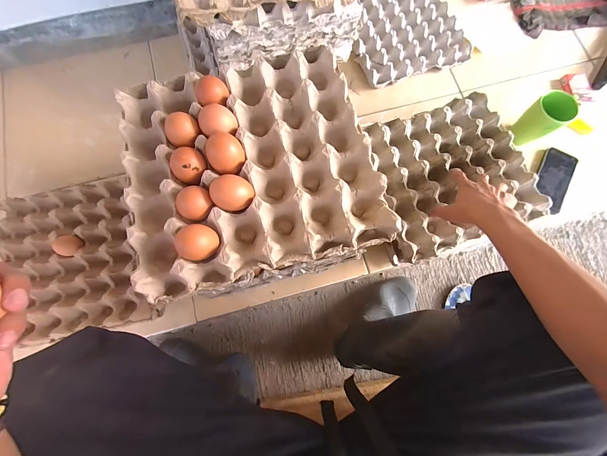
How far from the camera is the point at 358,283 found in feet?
2.391

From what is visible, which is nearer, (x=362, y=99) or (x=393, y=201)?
(x=393, y=201)

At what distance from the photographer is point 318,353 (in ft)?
2.273

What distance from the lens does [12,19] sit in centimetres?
68.3

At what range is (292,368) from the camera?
0.682 m

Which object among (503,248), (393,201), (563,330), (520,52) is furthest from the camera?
(520,52)

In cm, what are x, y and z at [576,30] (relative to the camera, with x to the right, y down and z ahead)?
(80.3, -57.8, 79.8)

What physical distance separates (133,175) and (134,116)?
9.8 centimetres

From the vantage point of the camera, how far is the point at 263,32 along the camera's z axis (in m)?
0.524

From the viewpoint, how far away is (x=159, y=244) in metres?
0.337

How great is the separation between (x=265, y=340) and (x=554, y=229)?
853 mm

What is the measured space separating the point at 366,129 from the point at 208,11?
1.146 ft

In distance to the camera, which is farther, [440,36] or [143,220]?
[440,36]

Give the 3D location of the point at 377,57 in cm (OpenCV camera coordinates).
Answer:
(20.0, -46.3, 73.6)

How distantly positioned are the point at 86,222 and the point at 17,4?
23.64 inches

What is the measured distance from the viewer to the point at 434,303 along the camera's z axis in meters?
0.720

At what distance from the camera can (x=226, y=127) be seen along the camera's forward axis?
344 millimetres

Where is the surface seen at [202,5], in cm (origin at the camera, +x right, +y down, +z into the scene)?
(-15.9, -34.9, 42.8)

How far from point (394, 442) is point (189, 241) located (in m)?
0.356

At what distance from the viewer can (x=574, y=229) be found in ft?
2.515

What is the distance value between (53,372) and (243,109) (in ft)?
1.212

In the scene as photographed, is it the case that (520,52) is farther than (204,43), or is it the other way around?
(520,52)

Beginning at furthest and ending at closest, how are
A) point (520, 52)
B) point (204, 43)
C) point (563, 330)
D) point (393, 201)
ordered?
point (520, 52) → point (204, 43) → point (393, 201) → point (563, 330)
